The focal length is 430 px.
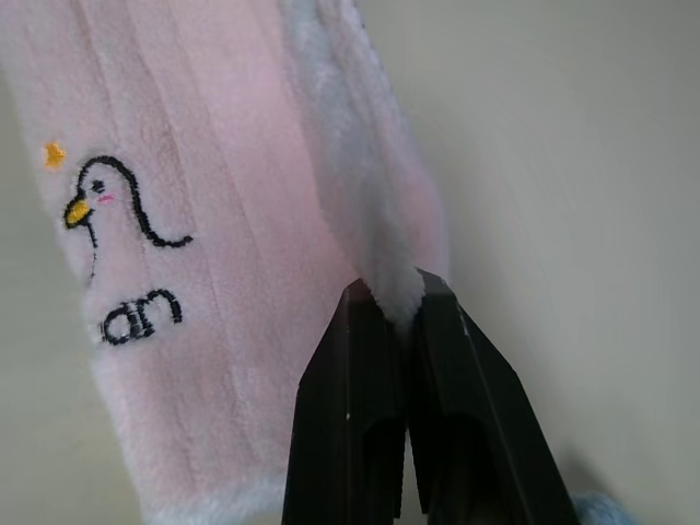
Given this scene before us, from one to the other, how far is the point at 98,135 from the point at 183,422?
8.2 cm

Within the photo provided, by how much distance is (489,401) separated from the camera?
61 mm

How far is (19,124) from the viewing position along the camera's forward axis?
0.121 metres

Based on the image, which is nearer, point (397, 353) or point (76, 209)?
point (397, 353)

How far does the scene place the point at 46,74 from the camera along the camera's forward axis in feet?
0.394

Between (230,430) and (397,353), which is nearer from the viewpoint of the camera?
(397,353)

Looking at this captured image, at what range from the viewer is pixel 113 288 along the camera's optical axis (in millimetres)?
115

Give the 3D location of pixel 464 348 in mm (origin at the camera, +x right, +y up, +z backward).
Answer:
(18, -13, -66)

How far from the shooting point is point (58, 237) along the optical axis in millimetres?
117

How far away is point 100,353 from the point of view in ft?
0.362

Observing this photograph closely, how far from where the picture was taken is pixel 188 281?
116 mm

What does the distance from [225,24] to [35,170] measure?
2.74 inches

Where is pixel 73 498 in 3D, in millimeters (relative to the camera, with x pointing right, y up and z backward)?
(-66, -58, -104)

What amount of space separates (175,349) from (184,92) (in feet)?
0.245

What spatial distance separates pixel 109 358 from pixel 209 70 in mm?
87

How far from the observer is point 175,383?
0.110 metres

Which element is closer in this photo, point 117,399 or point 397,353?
point 397,353

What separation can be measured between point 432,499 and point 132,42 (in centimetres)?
14.2

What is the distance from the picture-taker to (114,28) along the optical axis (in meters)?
0.127

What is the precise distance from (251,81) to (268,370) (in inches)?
3.30

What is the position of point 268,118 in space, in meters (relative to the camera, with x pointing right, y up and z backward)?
(-0.022, 0.042, -0.125)
